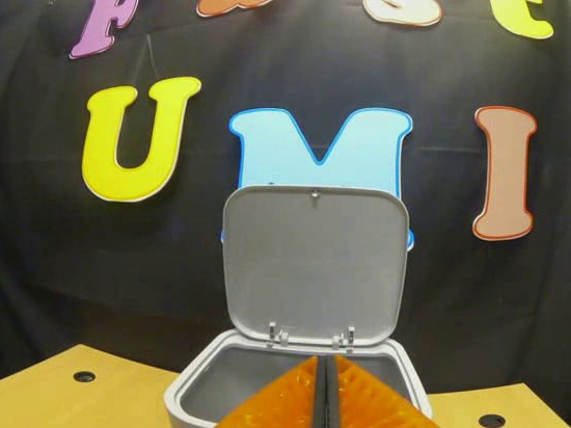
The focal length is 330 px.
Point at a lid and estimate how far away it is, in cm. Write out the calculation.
Position in the image: (315, 237)
Edges: (224, 262), (404, 268)
Apparent size = √((404 − 224)² + (268 − 262)²) = 180 px
Real size ≈ 19.5 cm
Depth = focal length × real size / apparent size = 330 × 19.5 / 180 = 35.8 cm
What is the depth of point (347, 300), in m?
0.355
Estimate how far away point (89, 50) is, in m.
0.594
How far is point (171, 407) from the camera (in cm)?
19.2
